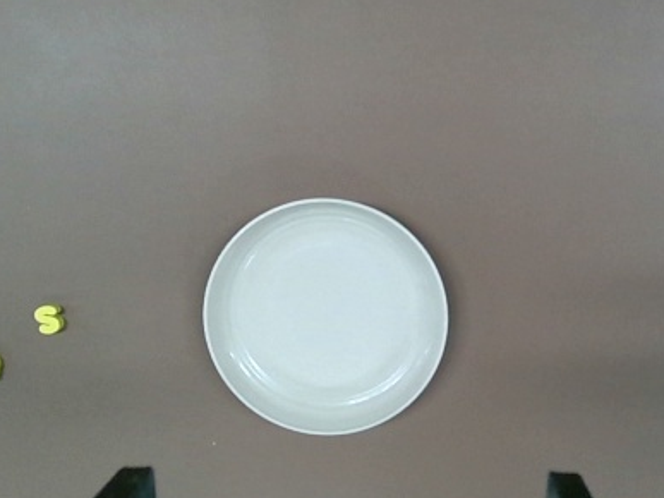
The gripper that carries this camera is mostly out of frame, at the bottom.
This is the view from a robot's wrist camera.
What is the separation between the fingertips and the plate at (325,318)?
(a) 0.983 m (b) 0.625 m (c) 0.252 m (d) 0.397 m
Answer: d
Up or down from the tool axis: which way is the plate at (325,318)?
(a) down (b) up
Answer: a
